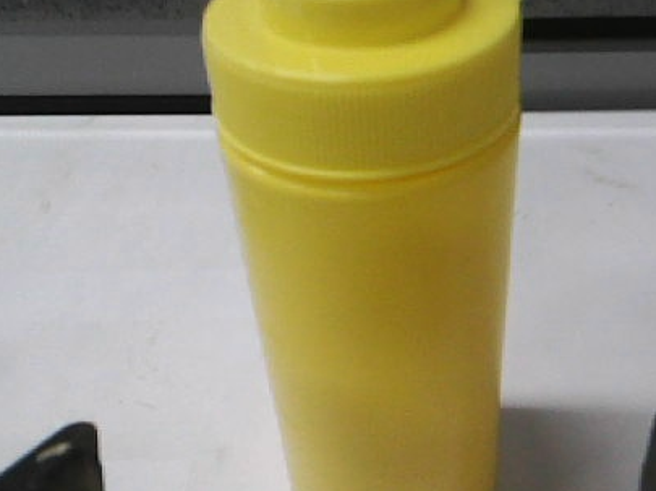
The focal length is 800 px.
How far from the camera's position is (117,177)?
41.1cm

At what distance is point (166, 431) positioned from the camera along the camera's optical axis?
0.287 metres

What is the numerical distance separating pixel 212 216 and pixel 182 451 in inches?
5.16

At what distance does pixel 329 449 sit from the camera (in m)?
0.196

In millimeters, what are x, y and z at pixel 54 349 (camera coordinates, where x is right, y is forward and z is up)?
(-108, 323, -41)

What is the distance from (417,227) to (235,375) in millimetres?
176

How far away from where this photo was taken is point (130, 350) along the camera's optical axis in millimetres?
319

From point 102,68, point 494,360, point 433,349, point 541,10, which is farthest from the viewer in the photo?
point 102,68

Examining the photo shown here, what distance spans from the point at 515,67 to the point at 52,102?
38.1cm

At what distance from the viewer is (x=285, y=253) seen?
0.507ft

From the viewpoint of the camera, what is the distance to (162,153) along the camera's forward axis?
425mm

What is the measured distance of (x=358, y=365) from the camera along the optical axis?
0.169 m

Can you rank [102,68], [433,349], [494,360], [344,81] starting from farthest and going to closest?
[102,68], [494,360], [433,349], [344,81]

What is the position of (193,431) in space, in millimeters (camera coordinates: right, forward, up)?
(-48, 286, -66)

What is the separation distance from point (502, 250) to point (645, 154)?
0.255m

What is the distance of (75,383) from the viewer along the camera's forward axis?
1.009 ft

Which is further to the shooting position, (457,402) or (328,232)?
(457,402)

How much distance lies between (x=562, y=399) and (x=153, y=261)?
0.609ft

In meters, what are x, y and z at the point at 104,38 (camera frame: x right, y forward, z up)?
(-0.119, 0.437, 0.110)

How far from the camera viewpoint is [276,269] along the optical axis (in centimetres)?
16.0

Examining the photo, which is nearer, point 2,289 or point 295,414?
point 295,414

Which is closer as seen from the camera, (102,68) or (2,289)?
(2,289)

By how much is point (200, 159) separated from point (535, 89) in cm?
18.2
